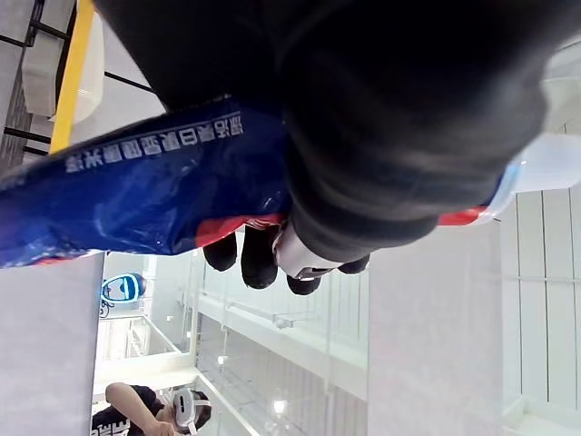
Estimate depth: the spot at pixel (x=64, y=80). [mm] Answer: ~234 mm
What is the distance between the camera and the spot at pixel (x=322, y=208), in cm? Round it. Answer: ~7 cm
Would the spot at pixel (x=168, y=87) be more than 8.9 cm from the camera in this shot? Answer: nope
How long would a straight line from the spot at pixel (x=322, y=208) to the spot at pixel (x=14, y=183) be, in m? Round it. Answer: ~0.08 m
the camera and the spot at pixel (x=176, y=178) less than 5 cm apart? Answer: nope
